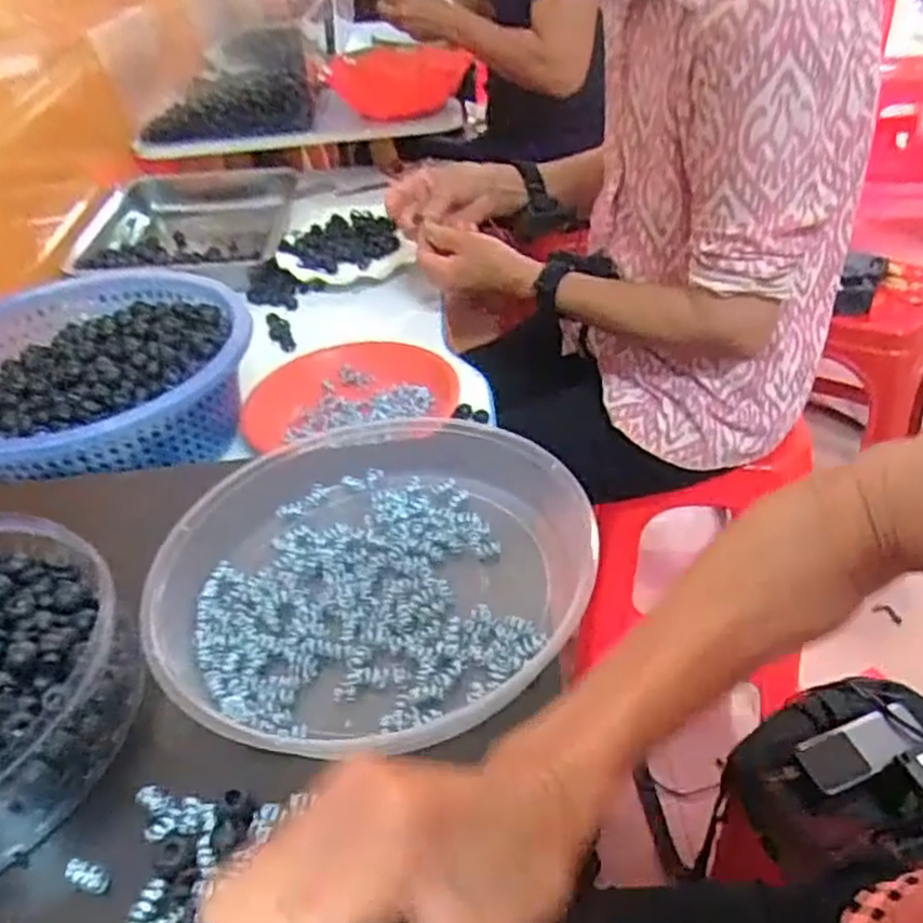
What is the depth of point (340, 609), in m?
0.411
